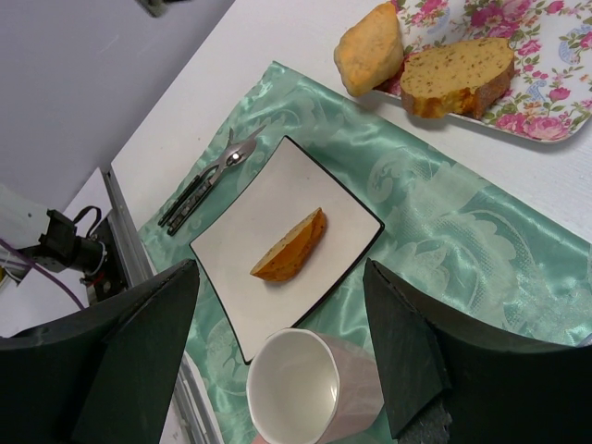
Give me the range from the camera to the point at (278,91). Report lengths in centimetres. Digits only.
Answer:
57.0
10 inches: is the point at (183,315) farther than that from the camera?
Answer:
No
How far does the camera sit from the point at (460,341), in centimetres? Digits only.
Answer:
7.0
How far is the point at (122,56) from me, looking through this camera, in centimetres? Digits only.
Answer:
78.9
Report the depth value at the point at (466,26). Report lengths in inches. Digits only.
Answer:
16.5
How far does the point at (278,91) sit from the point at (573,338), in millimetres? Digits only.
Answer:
485
